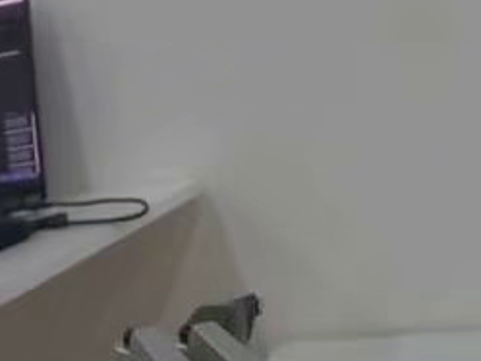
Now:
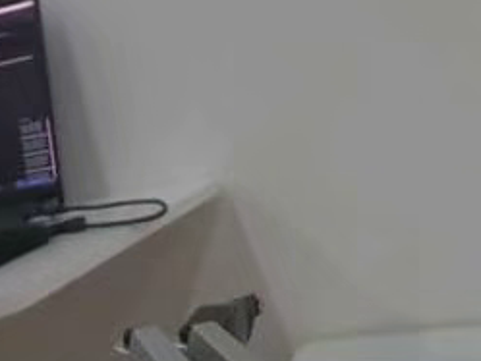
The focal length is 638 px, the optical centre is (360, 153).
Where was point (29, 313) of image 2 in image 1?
[7, 306]
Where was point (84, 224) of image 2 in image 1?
[65, 221]
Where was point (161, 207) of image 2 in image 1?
[142, 206]
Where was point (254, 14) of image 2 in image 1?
[241, 19]
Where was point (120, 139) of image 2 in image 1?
[104, 137]
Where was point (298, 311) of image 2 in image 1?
[274, 313]
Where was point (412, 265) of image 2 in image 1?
[388, 271]
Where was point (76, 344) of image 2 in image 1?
[53, 338]
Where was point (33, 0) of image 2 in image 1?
out of view
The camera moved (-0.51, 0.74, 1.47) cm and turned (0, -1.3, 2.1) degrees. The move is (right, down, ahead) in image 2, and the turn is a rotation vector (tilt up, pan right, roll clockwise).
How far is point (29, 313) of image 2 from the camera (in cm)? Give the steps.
Same point in image 1: (7, 306)
Lens distortion: small
With the camera's turn undone = (7, 306) rotated by (0, 1.3, -2.1) degrees = (31, 317)
Parallax in y = 317 - 313 = 4 px, too small to triangulate
Depth by eye ~ 82.4 cm
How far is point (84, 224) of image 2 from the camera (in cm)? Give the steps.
Same point in image 1: (65, 221)
Lens distortion: small
With the camera's turn undone = (65, 221) rotated by (0, 1.3, -2.1) degrees = (85, 231)
Parallax in y = 231 - 224 = 7 px, too small to triangulate
Depth by eye ~ 59.1 cm
